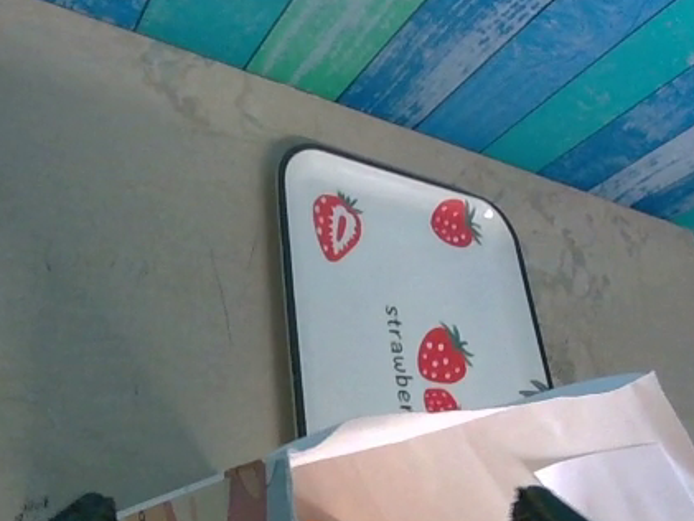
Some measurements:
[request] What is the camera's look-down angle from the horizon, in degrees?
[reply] 45
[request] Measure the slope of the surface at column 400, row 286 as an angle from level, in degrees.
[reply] 1
